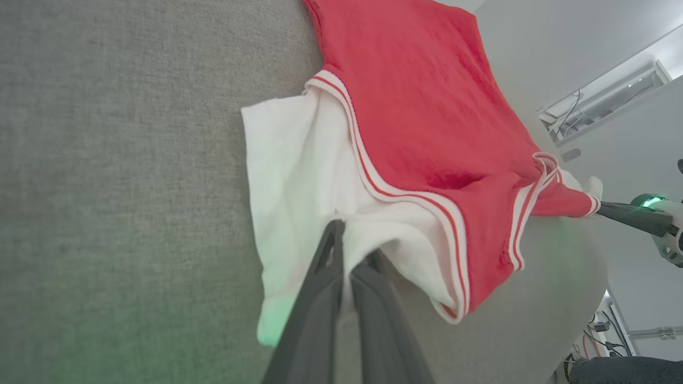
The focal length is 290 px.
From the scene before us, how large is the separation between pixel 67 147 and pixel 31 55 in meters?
0.042

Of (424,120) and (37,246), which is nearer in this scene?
(37,246)

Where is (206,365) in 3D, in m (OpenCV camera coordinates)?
(-0.047, 0.060, 0.101)

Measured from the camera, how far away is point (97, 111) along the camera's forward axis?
4.23 inches

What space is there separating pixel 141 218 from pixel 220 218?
2.7 cm

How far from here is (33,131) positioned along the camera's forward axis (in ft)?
0.311

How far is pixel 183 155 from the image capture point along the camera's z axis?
0.387 feet

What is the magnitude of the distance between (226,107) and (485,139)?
23.7 centimetres

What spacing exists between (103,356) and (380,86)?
0.202 meters

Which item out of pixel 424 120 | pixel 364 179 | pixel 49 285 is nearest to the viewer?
pixel 49 285

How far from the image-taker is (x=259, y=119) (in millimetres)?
138

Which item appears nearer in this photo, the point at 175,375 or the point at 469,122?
the point at 175,375

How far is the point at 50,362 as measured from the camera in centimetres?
8.0

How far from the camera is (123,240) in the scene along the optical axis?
0.098 metres

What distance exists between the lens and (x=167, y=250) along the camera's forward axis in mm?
104

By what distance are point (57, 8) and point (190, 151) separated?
8.5cm

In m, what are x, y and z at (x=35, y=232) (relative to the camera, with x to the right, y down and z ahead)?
(-0.094, 0.013, 0.087)

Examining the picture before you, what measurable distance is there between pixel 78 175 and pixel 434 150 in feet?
0.638

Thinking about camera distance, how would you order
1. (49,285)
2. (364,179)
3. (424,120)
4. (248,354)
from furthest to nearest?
(424,120), (364,179), (248,354), (49,285)

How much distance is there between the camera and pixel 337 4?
0.218 m

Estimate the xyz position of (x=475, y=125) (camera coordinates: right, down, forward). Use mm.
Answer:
(130, -65, 273)

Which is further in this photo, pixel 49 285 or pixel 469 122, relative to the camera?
pixel 469 122

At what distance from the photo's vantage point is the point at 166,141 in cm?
11.7
